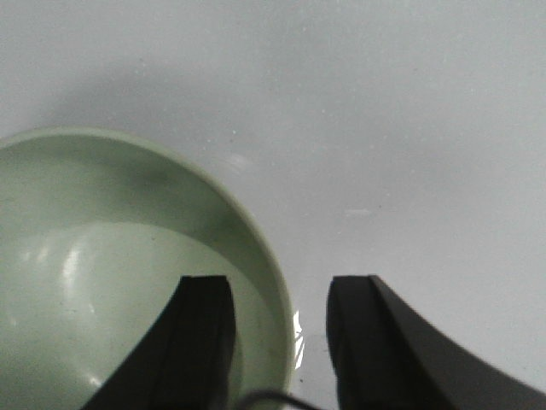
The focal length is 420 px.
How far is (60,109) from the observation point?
18.5 centimetres

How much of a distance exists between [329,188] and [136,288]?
95mm

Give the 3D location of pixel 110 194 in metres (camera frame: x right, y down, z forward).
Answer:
(-0.063, 0.000, 0.167)

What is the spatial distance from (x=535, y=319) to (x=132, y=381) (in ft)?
0.562

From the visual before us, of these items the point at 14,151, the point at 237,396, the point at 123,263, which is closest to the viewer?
the point at 14,151

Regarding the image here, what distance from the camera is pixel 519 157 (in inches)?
6.77

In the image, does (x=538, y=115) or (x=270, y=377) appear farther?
(x=538, y=115)

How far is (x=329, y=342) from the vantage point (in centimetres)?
10.8

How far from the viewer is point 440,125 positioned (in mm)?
174

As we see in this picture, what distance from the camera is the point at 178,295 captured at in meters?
0.099

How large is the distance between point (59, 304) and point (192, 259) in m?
0.061

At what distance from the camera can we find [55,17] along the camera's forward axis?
18.2 cm

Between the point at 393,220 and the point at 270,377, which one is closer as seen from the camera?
the point at 270,377

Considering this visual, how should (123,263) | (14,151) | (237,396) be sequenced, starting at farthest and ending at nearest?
1. (123,263)
2. (237,396)
3. (14,151)

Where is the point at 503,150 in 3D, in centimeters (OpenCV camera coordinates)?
(9.5, -1.8, 17.2)

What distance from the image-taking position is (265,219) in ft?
0.600

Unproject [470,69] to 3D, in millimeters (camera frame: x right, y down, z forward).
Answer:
(80, -50, 170)

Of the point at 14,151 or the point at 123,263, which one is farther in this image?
the point at 123,263

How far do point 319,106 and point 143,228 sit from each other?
9.1 centimetres

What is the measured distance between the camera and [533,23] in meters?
0.166

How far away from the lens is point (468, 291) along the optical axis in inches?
7.05

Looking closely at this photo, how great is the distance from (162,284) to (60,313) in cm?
4.6

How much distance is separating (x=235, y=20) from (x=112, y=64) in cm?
5.6
